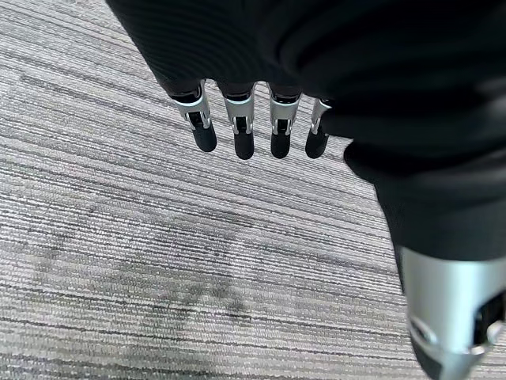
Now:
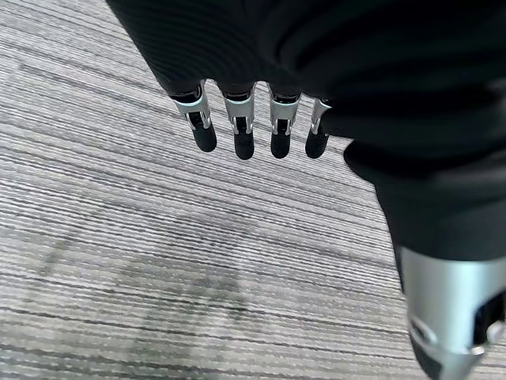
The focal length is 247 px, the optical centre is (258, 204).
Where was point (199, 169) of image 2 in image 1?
[202, 180]
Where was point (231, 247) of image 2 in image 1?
[234, 257]
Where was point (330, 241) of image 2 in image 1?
[328, 248]
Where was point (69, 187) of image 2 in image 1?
[78, 201]
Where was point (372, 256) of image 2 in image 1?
[367, 262]
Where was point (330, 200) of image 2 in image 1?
[327, 208]
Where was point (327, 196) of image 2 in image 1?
[325, 204]
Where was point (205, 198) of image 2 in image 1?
[209, 209]
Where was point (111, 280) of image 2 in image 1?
[121, 292]
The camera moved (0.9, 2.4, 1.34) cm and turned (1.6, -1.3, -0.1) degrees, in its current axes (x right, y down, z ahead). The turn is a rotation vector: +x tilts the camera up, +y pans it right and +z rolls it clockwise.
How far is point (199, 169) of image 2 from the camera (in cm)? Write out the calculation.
Match in image 1: (202, 180)
Lens distortion: small
With the camera's turn undone = (202, 180) rotated by (-1.6, 1.3, 0.1) degrees = (208, 187)
Shift in y = 187 − 169 = 18 px
Pixels from centre = 187 − 204 = -17 px
Depth = (focal length × move down − pixels from centre × move ahead) ÷ shift = (247 × 2.4 − (-17) × 1.34) ÷ 18 = (592.8 − (-22.78)) ÷ 18 = 615.58 ÷ 18 = 34.2 cm
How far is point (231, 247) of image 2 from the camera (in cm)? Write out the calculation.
Match in image 1: (234, 257)
Lens distortion: small
With the camera's turn undone = (234, 257) rotated by (-1.6, 1.3, 0.1) degrees = (239, 264)
Shift in y = 264 − 247 = 17 px
Pixels from centre = 264 − 204 = 60 px
Depth = (focal length × move down − pixels from centre × move ahead) ÷ shift = (247 × 2.4 − 60 × 1.34) ÷ 17 = (592.8 − 80.4) ÷ 17 = 512.4 ÷ 17 = 30.1 cm
